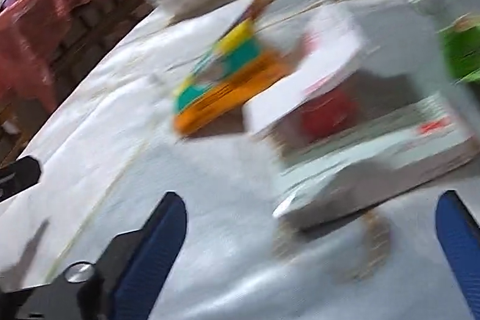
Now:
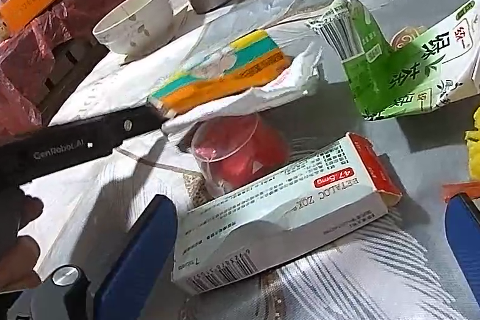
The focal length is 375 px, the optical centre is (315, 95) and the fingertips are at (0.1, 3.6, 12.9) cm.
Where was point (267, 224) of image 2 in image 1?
[372, 165]
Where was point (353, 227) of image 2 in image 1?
[446, 170]
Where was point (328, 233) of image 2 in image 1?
[425, 174]
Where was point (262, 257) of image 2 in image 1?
[365, 194]
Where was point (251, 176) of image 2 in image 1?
[336, 127]
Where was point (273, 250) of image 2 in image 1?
[375, 188]
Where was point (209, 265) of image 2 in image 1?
[320, 199]
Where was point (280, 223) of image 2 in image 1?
[384, 164]
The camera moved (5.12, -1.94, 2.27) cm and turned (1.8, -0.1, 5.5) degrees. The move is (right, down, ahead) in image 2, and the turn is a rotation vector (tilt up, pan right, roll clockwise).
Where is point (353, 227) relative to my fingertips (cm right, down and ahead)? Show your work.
In image 1: (446, 170)
Lens distortion: small
Without the rotation = (446, 170) rotated by (-1.8, 0.1, -5.5) degrees = (455, 169)
Shift in x = 455 - 353 = 102 px
Pixels from centre = 455 - 315 = 140 px
Depth = (focal length · move right - pixels from centre · move ahead) / shift = (375 · 5.12 - 140 · 2.27) / 102 = (1920 - 317.8) / 102 = 1602.2 / 102 = 15.7 cm
Right of the camera ≈ 1.7 cm
Down from the camera ≈ 5.8 cm
Offset = (right, down, depth) - fingertips = (1.7, 5.8, 15.7) - (0.1, 3.6, 12.9) = (1.6, 2.2, 2.8) cm
Would closing now pinch that exact spot? no
